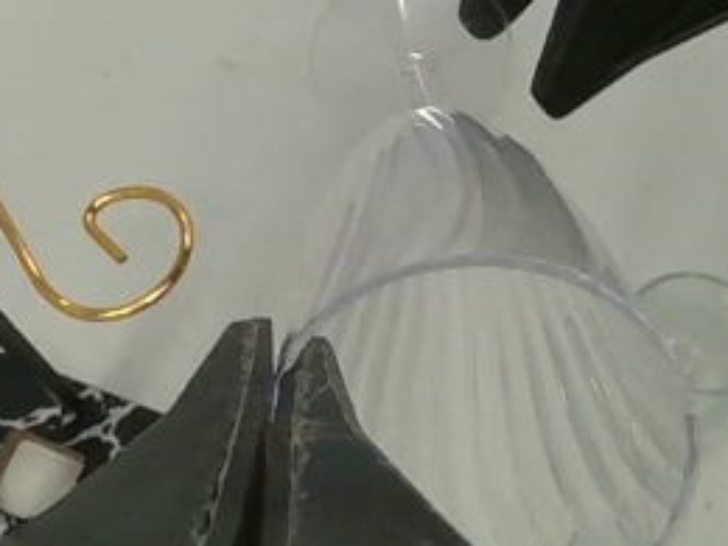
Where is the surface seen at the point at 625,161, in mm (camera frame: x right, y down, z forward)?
(171, -74, 729)

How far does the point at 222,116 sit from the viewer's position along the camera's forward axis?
2.485 ft

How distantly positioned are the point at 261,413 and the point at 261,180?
0.63 m

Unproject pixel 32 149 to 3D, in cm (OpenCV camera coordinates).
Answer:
(-22.9, -8.5, 74.8)

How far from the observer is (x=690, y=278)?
1.822 feet

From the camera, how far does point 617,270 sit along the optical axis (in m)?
0.69

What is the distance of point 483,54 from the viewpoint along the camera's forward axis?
13.19 inches

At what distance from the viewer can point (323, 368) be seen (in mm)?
125

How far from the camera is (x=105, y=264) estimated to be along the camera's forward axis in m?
0.70

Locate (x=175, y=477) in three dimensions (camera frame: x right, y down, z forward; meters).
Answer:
(-0.016, 0.017, 0.093)

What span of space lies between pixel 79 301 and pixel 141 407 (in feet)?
0.31

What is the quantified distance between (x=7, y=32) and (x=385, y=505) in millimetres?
790

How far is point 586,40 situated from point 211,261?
0.45 m

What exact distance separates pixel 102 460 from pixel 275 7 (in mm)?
367

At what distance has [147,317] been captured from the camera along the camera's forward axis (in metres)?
0.68

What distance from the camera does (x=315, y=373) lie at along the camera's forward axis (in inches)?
4.87

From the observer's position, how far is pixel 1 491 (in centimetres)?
61.5
